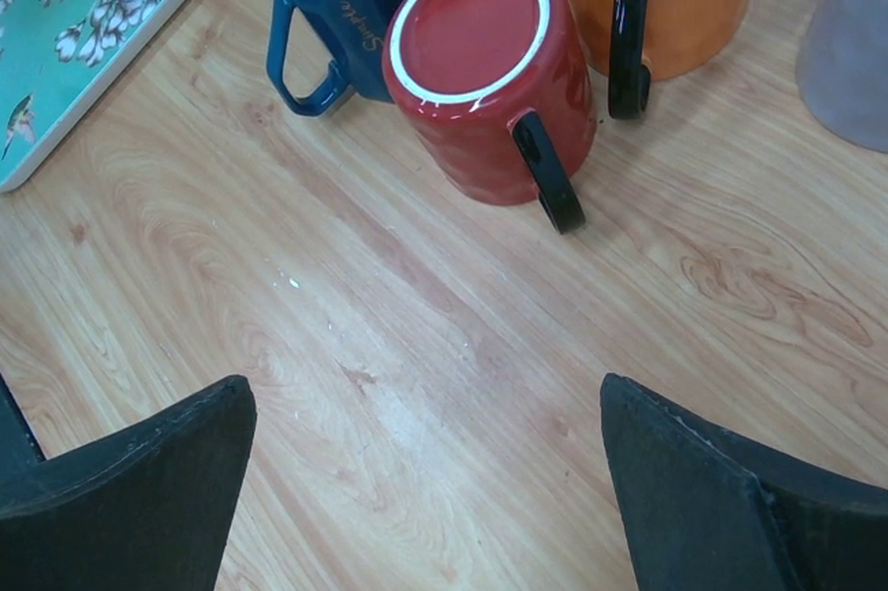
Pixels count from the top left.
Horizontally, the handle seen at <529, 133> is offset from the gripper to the right.
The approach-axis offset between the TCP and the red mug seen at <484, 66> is 15cm.
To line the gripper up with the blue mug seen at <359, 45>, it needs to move 3cm left.
